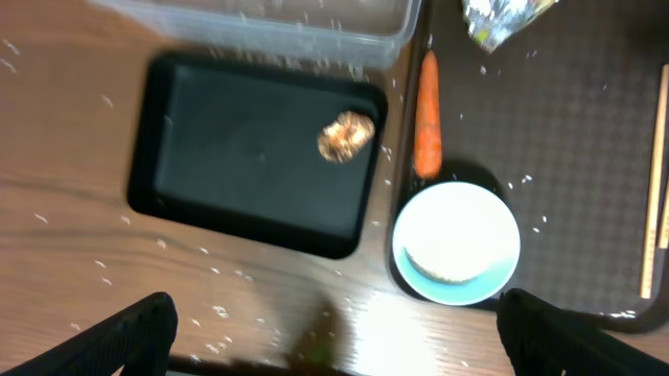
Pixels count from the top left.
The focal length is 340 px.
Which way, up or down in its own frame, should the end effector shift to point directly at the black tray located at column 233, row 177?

Down.

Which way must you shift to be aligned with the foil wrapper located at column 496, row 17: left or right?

Right.

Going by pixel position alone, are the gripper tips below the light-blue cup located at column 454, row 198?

Yes.

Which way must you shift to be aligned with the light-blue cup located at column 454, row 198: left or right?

Right.

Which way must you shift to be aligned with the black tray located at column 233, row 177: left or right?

Left.

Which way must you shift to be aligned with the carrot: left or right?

Right.

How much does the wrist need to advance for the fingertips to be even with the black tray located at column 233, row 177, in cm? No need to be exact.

About 29 cm.

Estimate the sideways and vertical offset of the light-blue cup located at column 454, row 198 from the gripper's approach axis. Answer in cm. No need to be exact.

Right: 12 cm, down: 8 cm.

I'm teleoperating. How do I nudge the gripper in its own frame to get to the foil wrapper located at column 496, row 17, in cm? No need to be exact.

Right: 16 cm, up: 8 cm, forward: 32 cm.

